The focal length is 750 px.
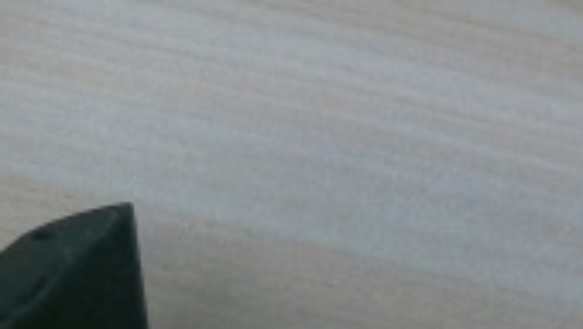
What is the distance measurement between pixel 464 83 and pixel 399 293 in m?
0.036

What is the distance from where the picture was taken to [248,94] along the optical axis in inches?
4.80

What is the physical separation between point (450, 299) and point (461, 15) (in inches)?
1.97

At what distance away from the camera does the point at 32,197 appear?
11.9 cm

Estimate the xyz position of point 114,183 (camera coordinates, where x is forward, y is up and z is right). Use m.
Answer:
(0.118, -0.003, -0.026)

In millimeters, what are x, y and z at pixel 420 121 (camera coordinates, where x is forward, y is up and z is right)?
(114, 7, 20)

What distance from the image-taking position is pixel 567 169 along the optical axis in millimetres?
106

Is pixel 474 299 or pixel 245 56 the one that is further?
pixel 245 56

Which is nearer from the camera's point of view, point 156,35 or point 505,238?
point 505,238

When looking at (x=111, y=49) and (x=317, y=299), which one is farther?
(x=111, y=49)

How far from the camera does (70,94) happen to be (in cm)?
12.7

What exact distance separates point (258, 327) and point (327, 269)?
0.040ft

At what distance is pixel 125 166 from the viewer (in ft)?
0.390

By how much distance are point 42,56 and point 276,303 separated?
0.197ft

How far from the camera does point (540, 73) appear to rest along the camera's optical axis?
0.115 meters

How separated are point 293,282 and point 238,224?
0.012 metres

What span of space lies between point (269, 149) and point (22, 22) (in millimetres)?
51

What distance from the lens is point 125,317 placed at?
8.2cm

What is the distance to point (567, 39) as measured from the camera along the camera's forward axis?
118mm

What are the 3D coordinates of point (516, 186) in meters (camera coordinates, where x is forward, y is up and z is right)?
(0.106, -0.003, 0.033)

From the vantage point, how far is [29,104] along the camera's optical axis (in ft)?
0.418
